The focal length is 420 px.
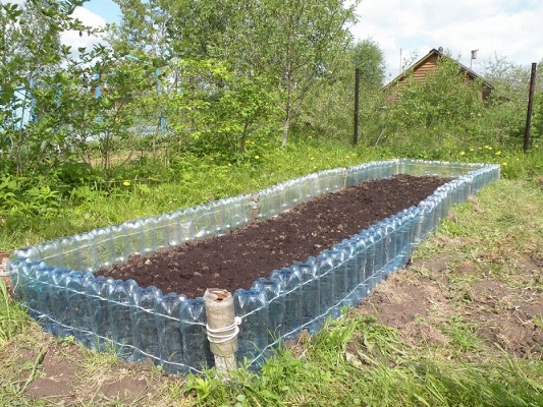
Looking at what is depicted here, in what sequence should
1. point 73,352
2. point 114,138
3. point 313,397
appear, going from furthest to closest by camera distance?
point 114,138
point 73,352
point 313,397

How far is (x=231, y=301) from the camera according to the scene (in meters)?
2.04

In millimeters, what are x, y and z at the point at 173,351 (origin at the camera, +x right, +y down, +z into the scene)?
(-537, 813, 2276)

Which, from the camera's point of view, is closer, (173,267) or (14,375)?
(14,375)

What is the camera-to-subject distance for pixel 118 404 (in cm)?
204

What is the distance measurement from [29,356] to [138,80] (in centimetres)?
324

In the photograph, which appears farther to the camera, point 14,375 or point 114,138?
point 114,138

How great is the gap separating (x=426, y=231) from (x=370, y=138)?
7.18 meters

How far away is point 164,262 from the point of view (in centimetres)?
359

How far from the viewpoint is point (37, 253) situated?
301 centimetres

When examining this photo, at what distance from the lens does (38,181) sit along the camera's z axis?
4.39m

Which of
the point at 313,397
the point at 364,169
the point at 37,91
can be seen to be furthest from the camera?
the point at 364,169

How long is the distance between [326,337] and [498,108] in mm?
10224

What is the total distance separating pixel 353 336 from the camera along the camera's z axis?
2.56m

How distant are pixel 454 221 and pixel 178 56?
4.01 metres

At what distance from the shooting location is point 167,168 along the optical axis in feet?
19.9

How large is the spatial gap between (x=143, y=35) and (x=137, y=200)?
422 cm

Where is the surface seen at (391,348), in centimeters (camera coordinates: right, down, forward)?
(70, 85, 246)

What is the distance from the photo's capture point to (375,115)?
1136 centimetres

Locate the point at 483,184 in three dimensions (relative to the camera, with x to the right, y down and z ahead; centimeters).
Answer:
(346, -31, 693)

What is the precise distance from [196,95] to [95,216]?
2824 millimetres

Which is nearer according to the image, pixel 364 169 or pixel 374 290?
pixel 374 290

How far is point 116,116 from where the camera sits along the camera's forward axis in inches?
195
